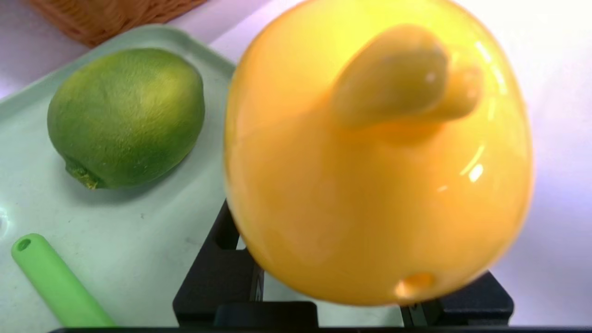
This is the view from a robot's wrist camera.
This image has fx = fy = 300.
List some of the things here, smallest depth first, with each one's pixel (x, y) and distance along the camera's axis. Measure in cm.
green plastic handle: [70, 301], 13.8 cm
light green tray: [132, 250], 16.4 cm

